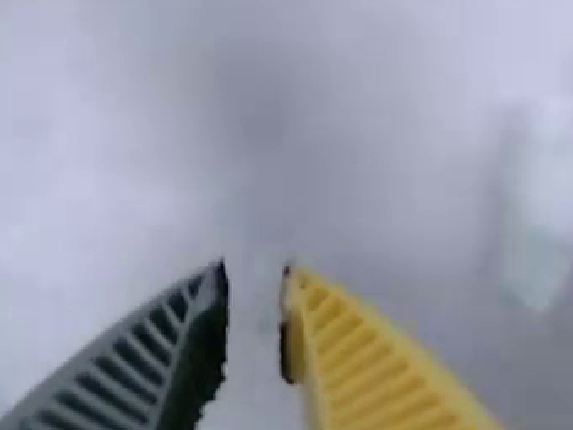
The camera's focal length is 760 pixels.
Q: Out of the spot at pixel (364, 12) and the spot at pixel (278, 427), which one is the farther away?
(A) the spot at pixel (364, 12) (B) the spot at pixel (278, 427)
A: (B)
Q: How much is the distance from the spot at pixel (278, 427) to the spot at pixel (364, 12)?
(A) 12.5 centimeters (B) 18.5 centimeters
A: (A)
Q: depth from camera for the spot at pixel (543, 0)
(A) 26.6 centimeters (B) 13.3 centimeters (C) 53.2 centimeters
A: (B)
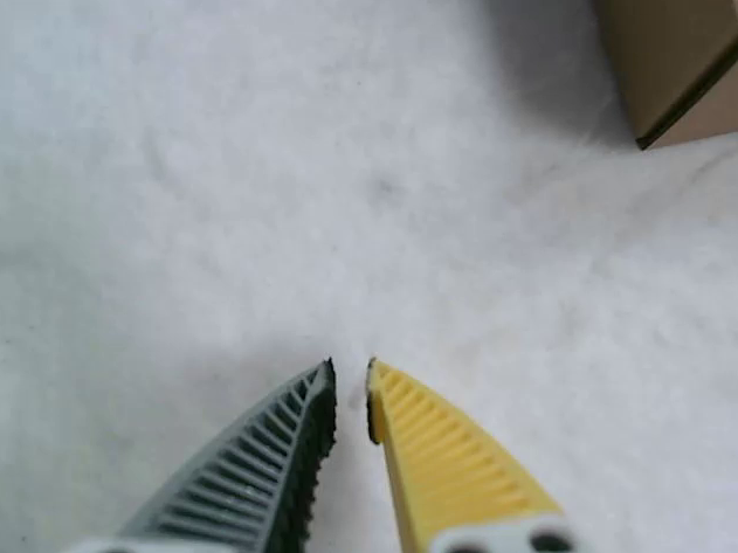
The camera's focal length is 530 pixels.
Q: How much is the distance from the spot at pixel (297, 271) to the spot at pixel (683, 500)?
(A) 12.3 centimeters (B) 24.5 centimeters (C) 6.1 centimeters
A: (A)
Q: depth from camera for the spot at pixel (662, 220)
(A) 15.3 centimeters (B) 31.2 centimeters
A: (A)
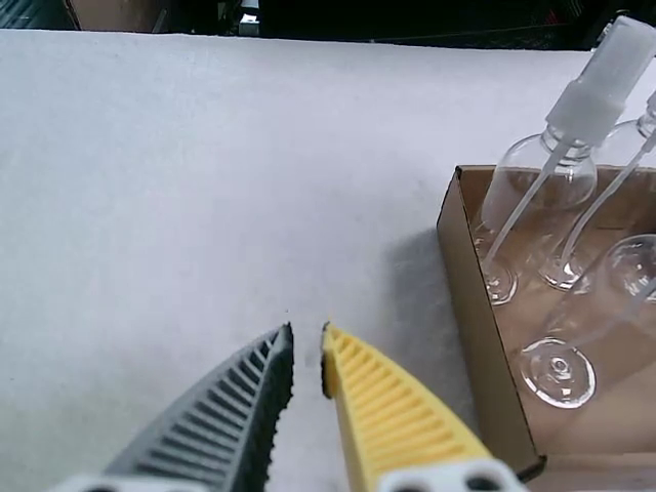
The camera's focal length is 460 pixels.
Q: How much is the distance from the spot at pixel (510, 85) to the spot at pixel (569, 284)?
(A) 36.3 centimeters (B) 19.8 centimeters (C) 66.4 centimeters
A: (B)
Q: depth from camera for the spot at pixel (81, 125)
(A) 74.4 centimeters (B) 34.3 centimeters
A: (B)
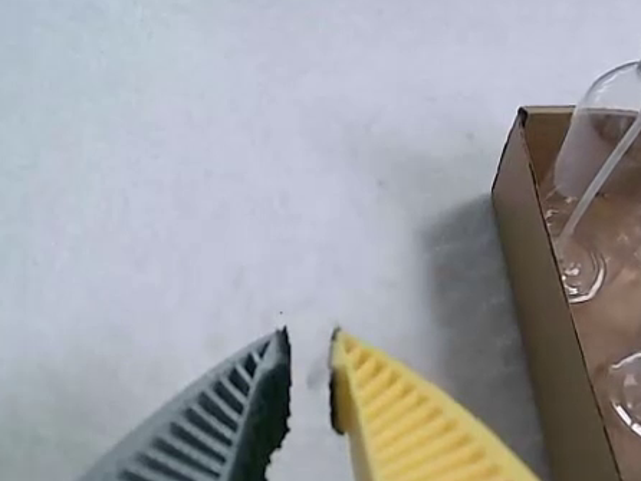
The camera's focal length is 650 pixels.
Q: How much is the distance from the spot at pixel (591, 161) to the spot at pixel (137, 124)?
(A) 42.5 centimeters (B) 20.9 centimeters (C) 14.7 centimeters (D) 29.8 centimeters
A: (B)
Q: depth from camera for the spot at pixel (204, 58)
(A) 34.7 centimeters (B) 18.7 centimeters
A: (A)
